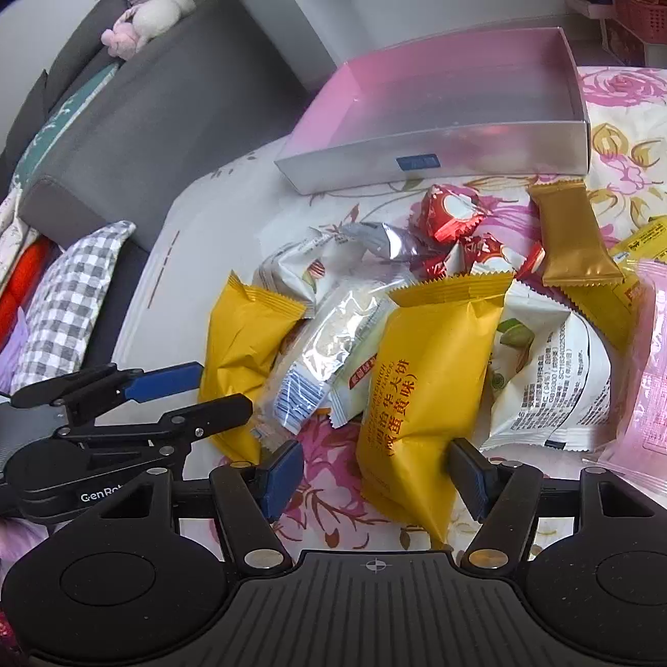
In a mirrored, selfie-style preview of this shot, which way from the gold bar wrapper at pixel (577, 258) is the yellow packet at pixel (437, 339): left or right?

Right

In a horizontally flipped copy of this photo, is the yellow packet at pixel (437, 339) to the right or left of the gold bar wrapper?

Right

